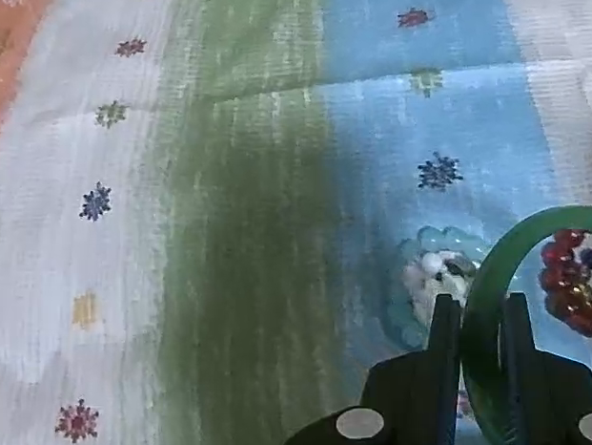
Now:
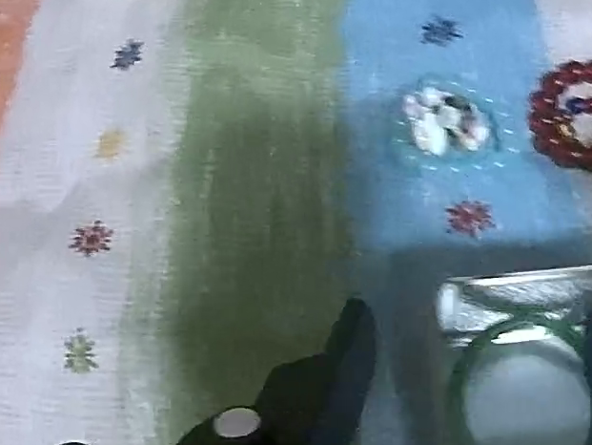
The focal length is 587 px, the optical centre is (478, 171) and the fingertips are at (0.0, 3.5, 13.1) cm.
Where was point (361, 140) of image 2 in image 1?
[357, 316]
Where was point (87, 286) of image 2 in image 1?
out of view
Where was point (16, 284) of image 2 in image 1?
out of view
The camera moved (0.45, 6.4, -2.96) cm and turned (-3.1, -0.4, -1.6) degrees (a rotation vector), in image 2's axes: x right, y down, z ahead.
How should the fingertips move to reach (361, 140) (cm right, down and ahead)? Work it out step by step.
Same point in image 1: (357, 316)
Lens distortion: small
Corrected for the turn = (357, 316) rotated by (3.1, 0.4, 1.6) degrees = (359, 279)
Shift in y = 279 − 140 = 139 px
Pixels from centre = 279 − 171 = 108 px
Depth = (focal length × move down − pixels from centre × move ahead) ÷ shift = (587 × 6.4 − 108 × (-2.96)) ÷ 139 = (3756.8 − (-319.68)) ÷ 139 = 4076.48 ÷ 139 = 29.3 cm
Right of the camera = (x − centre x) × depth ÷ focal length = (361 − 478) × 29.3 ÷ 587 = -5.8 cm
Down from the camera = (y − centre y) × depth ÷ focal length = (140 − 171) × 29.3 ÷ 587 = -1.5 cm
Offset = (right, down, depth) − fingertips = (-5.8, -1.5, 29.3) − (0.0, 3.5, 13.1) = (-5.8, -5.0, 16.2) cm
Would the fingertips close on that exact spot? no
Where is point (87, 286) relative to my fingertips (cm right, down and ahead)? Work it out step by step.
Same point in image 1: out of view, so can't triangulate
Estimated depth ≈ 22.5 cm
Right of the camera ≈ -18.2 cm
Down from the camera ≈ 5.4 cm
Offset = (right, down, depth) − fingertips = (-18.2, 5.4, 22.5) − (0.0, 3.5, 13.1) = (-18.2, 1.9, 9.4) cm
Would the fingertips close on that exact spot? no
